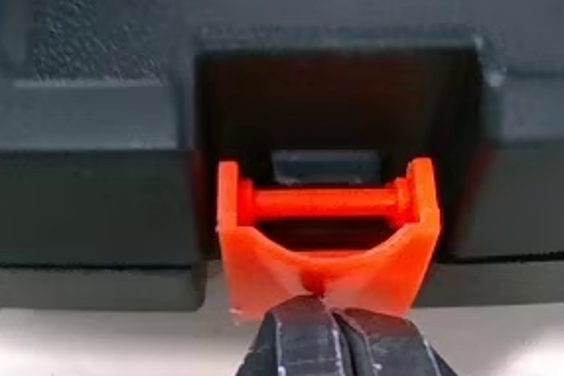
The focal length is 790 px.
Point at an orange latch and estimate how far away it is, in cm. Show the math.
Pixel: (375, 278)
Edge pixels: (220, 240), (438, 236)
Size in pixels = √((438 - 220)² + (240 - 236)²) = 218 px
True size ≈ 2.5 cm
Depth = focal length · true size / size in pixels = 790 · 2.5 / 218 = 9.1 cm
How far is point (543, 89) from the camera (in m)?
0.09
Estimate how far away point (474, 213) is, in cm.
9.8
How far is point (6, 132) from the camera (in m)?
0.08
